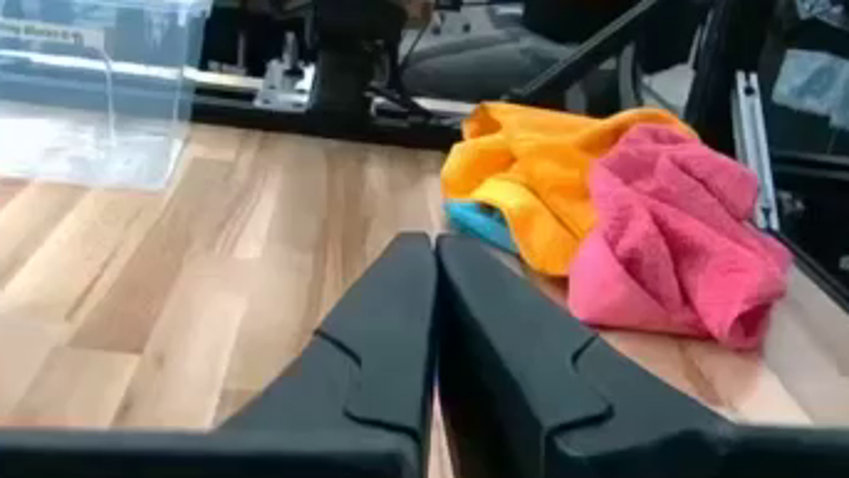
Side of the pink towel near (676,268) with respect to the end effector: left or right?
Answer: Confirmed: right.
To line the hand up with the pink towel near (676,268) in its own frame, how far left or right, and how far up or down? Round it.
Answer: It's 0.18 m to the right and 0.19 m down in the gripper's frame.
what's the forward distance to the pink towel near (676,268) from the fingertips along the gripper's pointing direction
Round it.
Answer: 0.35 m along the approach axis.
